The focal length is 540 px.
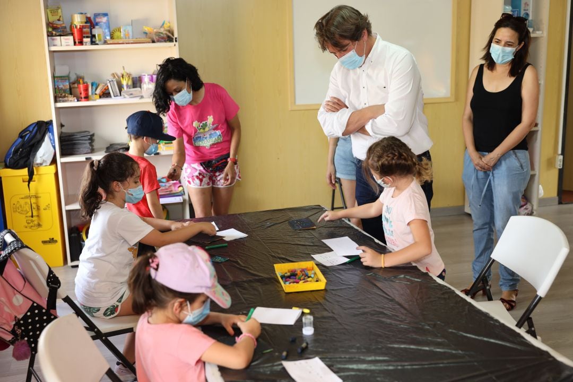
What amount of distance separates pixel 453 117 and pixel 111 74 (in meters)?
3.06

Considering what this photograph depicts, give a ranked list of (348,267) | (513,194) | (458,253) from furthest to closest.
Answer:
(458,253) → (513,194) → (348,267)

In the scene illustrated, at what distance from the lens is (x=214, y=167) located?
3584mm

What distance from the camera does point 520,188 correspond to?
3.02 metres

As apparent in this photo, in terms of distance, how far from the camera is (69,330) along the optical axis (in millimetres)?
1551

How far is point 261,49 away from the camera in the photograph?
4.57 meters

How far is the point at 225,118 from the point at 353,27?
1.33 m

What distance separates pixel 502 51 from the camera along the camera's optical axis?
114 inches

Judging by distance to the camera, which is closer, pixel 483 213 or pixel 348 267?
pixel 348 267

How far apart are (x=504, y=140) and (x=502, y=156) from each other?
0.10m

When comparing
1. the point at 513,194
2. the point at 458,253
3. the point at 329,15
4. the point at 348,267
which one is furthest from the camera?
the point at 458,253

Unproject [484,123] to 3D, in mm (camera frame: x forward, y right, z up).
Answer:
(3084, 1137, 385)

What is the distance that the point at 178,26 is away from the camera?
4367mm

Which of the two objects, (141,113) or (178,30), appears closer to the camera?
(141,113)

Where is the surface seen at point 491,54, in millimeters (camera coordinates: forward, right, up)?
(2977, 1136, 754)

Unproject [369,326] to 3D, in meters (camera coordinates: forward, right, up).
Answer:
(1.60, 0.25, -0.40)

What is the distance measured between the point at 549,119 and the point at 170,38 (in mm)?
3668

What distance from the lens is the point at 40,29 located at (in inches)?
165

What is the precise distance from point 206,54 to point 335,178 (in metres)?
1.64

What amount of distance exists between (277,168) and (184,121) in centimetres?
152

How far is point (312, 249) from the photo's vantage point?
2281mm

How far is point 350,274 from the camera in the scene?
199 centimetres

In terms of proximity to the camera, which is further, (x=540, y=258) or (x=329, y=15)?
(x=329, y=15)
